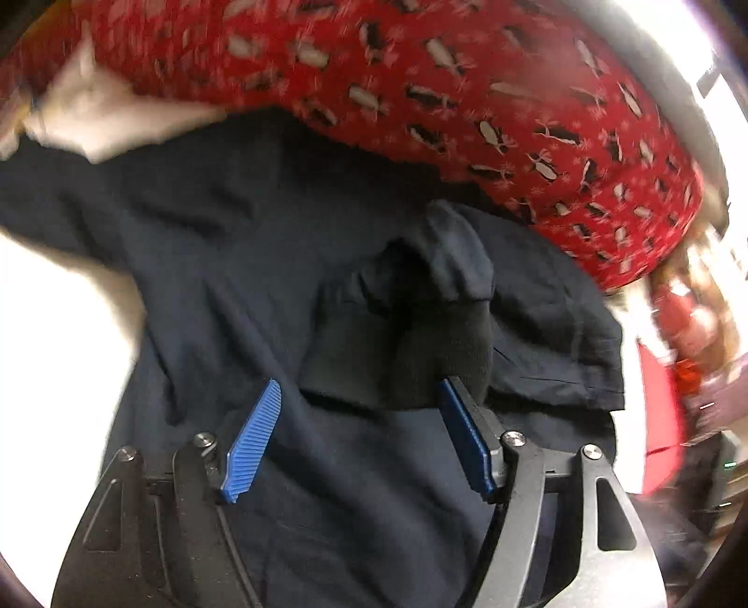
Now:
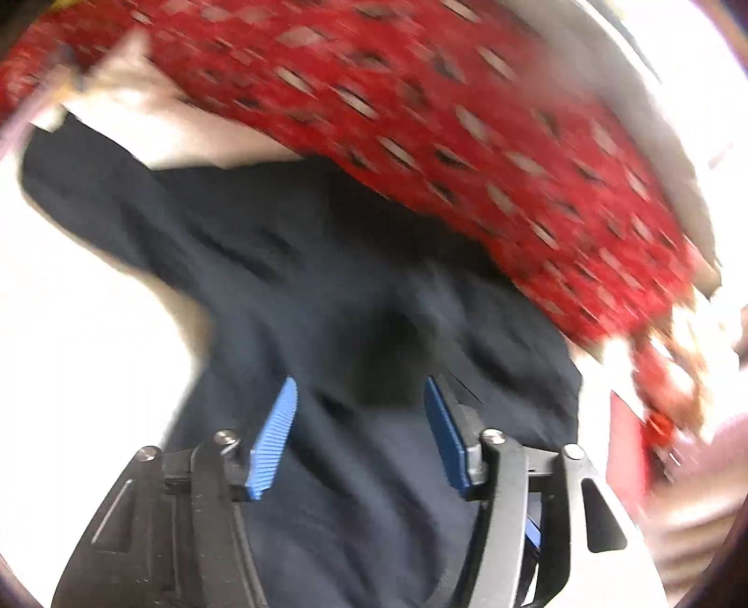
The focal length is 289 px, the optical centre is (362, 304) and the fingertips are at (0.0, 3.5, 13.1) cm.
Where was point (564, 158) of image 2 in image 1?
[554, 82]
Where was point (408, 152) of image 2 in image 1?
[375, 97]
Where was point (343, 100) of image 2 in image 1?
[296, 56]
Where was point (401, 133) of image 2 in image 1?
[365, 78]
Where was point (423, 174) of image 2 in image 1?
[395, 117]
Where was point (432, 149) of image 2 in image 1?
[402, 90]
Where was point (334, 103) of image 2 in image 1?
[287, 60]
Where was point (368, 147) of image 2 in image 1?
[330, 99]
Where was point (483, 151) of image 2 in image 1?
[459, 83]
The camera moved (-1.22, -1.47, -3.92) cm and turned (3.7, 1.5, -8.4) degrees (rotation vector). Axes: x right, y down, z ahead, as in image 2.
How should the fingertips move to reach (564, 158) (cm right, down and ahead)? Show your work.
Match in image 1: (554, 82)
Lens distortion: too large to triangulate
Depth by eye ~ 19.7 cm
Right of the camera ~ 19.2 cm
Down from the camera ~ -13.8 cm
Offset = (right, down, depth) - fingertips = (19.2, -13.8, 19.7) - (0.0, 3.5, 13.1) = (19.2, -17.3, 6.6) cm
Would the fingertips close on that exact spot? no
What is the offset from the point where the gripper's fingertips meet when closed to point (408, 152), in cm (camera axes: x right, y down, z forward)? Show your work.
Match in image 1: (375, 97)
Lens distortion: too large to triangulate
Depth by eye ~ 27.2 cm
Right of the camera ~ 4.8 cm
Down from the camera ~ -16.1 cm
Offset = (right, down, depth) - fingertips = (4.8, -16.1, 27.2) - (0.0, 3.5, 13.1) = (4.8, -19.6, 14.1) cm
Would the fingertips close on that exact spot? no
